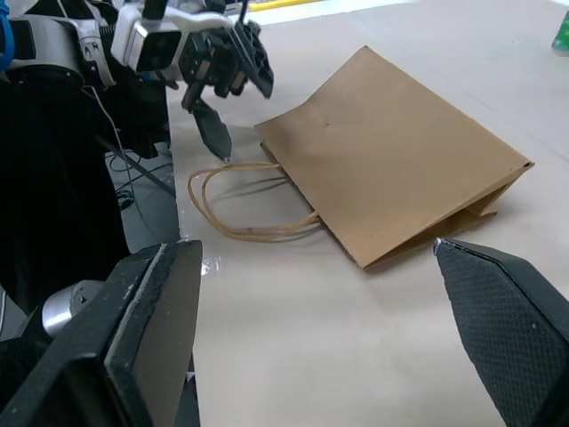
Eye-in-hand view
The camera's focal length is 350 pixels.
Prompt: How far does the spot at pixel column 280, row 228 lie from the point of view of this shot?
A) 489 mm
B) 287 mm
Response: B)

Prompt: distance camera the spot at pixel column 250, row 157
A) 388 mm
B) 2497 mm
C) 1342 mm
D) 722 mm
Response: A)

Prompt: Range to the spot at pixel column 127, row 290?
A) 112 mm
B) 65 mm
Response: B)

